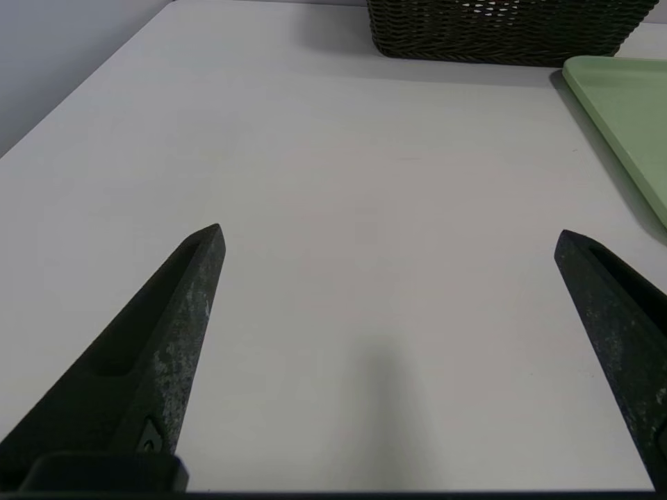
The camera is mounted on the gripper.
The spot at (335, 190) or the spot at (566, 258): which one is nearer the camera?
Between the spot at (335, 190) and the spot at (566, 258), the one that comes first in depth is the spot at (566, 258).

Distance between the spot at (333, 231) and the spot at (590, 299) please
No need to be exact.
The distance separating the spot at (333, 231) and the spot at (590, 299) is roughly 0.17m.

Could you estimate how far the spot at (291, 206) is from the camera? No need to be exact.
The distance from the camera to the spot at (291, 206) is 0.27m.

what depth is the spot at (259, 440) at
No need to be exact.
In this image, the depth of the spot at (259, 440) is roughly 0.17m.

